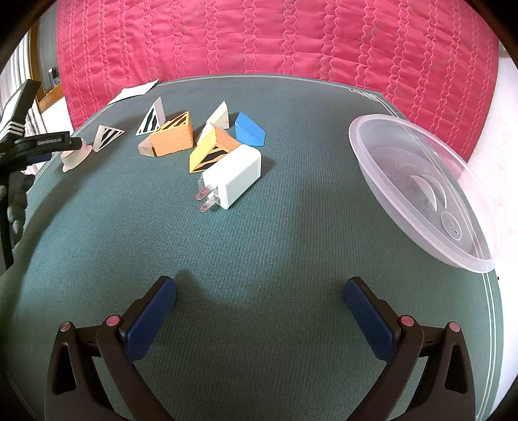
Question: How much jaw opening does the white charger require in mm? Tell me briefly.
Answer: The width of the white charger is 31 mm.

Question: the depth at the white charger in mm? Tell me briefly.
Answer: The scene depth at the white charger is 129 mm.

